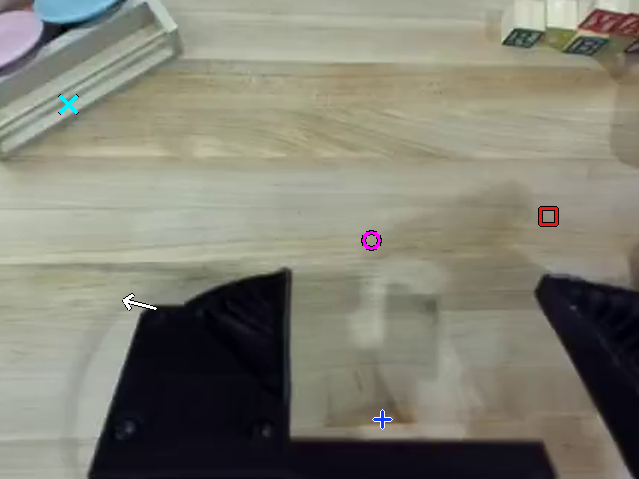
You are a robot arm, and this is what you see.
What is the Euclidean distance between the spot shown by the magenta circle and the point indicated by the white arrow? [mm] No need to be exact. 215 mm
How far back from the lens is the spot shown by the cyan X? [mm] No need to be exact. 460 mm
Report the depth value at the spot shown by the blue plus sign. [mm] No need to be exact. 448 mm
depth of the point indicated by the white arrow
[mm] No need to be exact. 441 mm
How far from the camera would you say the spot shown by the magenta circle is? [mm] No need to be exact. 478 mm
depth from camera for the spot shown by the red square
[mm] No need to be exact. 504 mm
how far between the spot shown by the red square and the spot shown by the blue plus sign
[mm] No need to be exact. 236 mm
